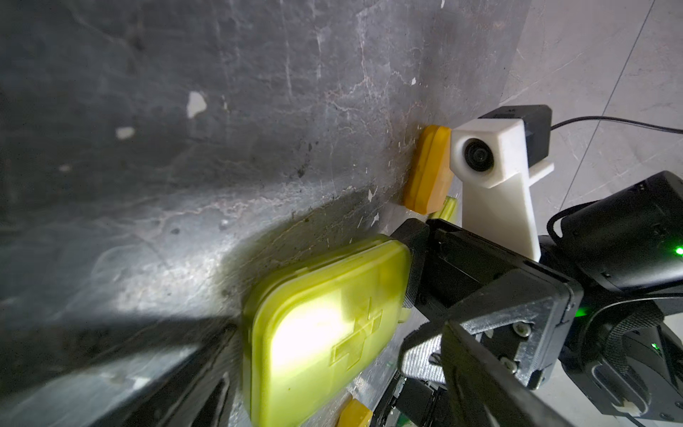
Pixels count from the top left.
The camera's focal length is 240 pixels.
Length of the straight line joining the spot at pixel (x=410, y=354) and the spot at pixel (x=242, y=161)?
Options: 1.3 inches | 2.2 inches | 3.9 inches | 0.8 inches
3.9 inches

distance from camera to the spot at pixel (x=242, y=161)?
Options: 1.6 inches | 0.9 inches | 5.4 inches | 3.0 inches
3.0 inches

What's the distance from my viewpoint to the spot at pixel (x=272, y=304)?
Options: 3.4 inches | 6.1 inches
3.4 inches

